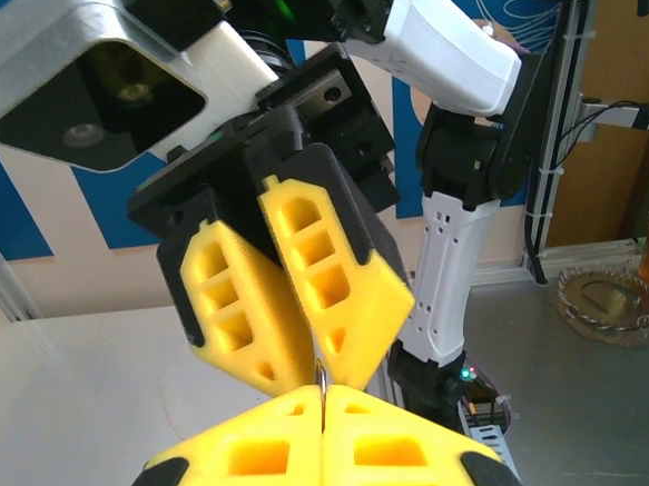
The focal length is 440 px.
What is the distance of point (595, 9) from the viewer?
581 mm

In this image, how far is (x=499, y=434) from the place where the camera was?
0.573m

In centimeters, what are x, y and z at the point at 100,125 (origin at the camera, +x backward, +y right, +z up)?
(-11.4, -5.9, 3.1)

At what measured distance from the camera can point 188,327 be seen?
13.6 cm

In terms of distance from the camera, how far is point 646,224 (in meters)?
1.017

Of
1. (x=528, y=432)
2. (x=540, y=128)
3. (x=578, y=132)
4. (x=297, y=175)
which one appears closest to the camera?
(x=297, y=175)

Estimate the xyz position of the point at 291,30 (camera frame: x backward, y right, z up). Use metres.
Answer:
(-0.227, -0.017, 0.110)

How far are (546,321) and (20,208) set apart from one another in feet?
3.052

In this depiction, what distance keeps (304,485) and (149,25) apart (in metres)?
0.102

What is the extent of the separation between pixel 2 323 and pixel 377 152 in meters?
0.983

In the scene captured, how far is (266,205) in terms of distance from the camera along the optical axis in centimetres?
13.3

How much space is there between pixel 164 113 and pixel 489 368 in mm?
653

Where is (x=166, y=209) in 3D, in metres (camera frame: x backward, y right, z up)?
(-0.154, -0.056, 0.012)

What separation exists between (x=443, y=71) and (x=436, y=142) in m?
0.104

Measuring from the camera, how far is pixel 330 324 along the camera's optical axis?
0.120 meters

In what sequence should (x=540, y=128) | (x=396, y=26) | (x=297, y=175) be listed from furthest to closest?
(x=540, y=128), (x=396, y=26), (x=297, y=175)

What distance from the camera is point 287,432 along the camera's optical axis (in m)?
0.072

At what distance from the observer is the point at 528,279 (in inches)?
31.78

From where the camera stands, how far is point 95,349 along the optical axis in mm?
785

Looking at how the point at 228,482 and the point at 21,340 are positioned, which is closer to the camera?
the point at 228,482

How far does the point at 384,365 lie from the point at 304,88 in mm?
609

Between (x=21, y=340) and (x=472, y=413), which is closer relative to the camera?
(x=472, y=413)

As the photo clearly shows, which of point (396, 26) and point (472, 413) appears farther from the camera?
point (472, 413)
